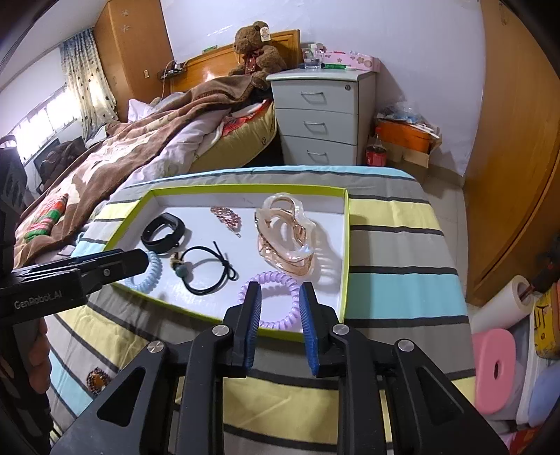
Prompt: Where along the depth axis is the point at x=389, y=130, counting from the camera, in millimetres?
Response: 857 mm

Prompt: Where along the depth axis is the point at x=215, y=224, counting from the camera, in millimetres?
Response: 250 mm

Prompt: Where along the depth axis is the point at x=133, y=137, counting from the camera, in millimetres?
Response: 1010 mm

